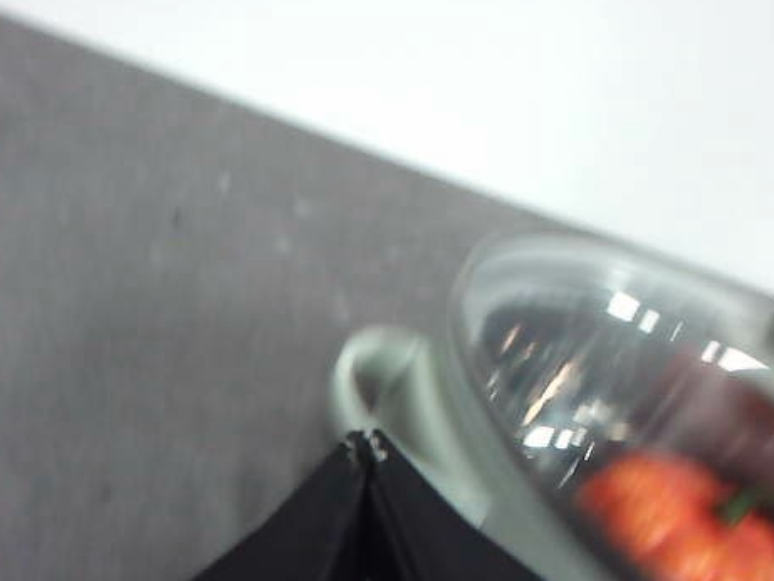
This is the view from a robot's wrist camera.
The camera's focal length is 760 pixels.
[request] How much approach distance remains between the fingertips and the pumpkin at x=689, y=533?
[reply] roughly 123 mm
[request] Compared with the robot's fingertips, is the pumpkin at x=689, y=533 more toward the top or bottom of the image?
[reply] bottom
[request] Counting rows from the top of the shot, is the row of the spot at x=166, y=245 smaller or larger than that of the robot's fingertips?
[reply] smaller
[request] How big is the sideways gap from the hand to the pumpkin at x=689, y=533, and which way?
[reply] 121 mm right
